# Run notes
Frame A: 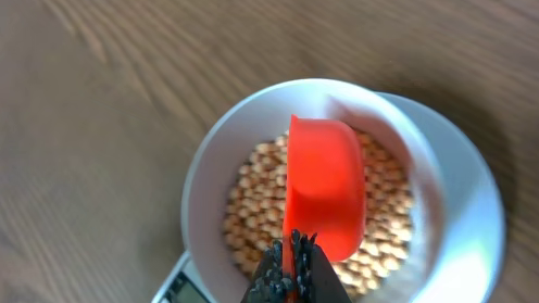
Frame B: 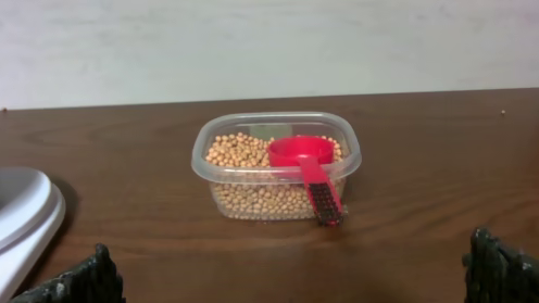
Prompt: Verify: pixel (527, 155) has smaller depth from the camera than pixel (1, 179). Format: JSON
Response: {"value": false}

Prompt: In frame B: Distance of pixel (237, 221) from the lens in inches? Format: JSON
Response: {"value_in": 14.1}

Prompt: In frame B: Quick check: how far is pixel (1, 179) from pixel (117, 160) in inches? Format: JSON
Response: {"value_in": 4.8}

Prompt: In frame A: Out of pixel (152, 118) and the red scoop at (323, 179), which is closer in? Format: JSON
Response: {"value": "red scoop at (323, 179)"}

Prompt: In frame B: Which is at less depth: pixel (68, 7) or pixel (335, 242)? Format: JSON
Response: {"value": "pixel (335, 242)"}

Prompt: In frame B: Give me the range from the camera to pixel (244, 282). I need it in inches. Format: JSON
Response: {"value_in": 11.6}

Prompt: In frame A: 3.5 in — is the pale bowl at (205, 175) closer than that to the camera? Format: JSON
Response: {"value": false}

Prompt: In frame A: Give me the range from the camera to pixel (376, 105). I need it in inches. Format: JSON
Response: {"value_in": 6.3}

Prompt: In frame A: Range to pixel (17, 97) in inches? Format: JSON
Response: {"value_in": 14.8}

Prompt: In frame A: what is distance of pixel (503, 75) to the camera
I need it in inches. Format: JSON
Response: {"value_in": 8.4}

